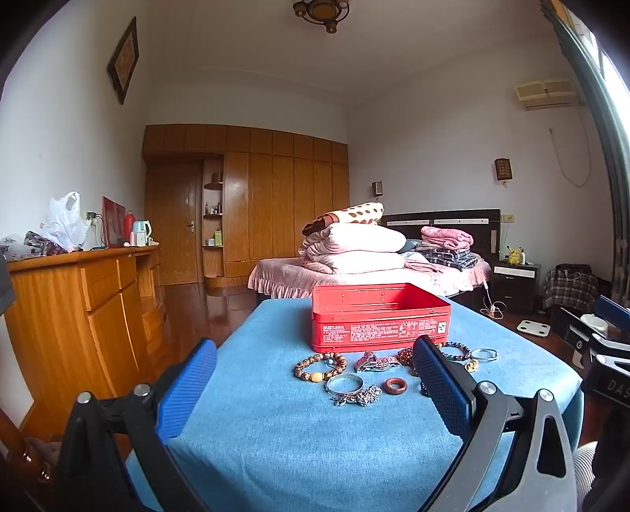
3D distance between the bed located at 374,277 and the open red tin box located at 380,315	1.09 m
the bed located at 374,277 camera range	1.43 m
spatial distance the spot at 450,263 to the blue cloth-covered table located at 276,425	2.00 m
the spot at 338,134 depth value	4.14 m
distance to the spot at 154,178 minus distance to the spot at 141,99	1.18 m
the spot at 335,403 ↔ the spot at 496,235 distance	2.74 m
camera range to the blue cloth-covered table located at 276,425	0.21 m
